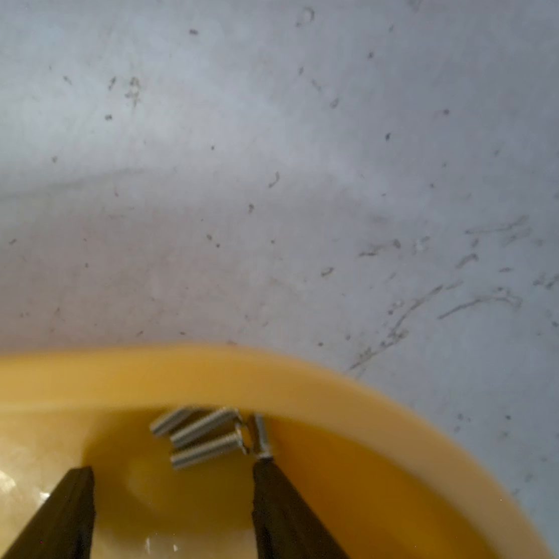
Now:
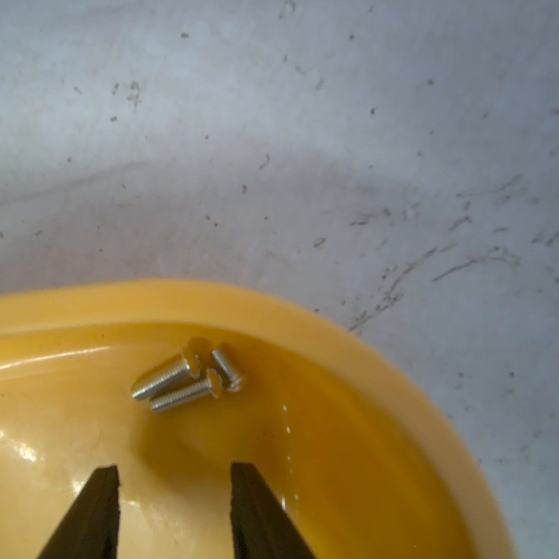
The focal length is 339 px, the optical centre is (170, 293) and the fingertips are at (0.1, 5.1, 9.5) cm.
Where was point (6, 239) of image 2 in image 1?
out of view
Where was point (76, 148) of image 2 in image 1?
[63, 147]
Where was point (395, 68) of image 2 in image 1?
[411, 93]
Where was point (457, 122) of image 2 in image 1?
[468, 156]
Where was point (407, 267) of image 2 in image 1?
[414, 303]
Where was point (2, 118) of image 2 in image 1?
out of view
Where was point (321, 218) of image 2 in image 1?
[330, 246]
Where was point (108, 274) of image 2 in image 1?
[94, 293]
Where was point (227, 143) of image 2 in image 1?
[234, 156]
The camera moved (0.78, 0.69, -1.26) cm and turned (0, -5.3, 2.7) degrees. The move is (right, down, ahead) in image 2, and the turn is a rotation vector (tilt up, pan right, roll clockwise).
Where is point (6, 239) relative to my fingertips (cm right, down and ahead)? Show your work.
Same point in image 1: out of view, so can't triangulate
Estimated depth ≈ 11.6 cm
Right of the camera = (x - centre x) · depth / focal length = (6 - 170) · 11.6 / 339 = -5.6 cm
Down from the camera = (y - centre y) · depth / focal length = (239 - 293) · 11.6 / 339 = -1.8 cm
Offset = (right, down, depth) - fingertips = (-5.6, -1.8, 11.6) - (0.1, 5.1, 9.5) = (-5.7, -6.9, 2.1) cm
Between the fingers? no
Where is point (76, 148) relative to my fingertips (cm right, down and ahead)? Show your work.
Same point in image 1: (63, 147)
Lens distortion: small
Without the rotation = (63, 147) rotated by (0, 5.3, -2.7) degrees = (90, 155)
Shift in x = 90 - 76 = 14 px
Pixels from centre = 90 - 170 = -80 px
Depth = (focal length · move right - pixels from centre · move ahead) / shift = (339 · 0.78 - (-80) · (-1.26)) / 14 = (264.42 - 100.8) / 14 = 163.62 / 14 = 11.7 cm
Right of the camera ≈ -3.2 cm
Down from the camera ≈ -4.6 cm
Offset = (right, down, depth) - fingertips = (-3.2, -4.6, 11.7) - (0.1, 5.1, 9.5) = (-3.3, -9.7, 2.2) cm
Between the fingers? no
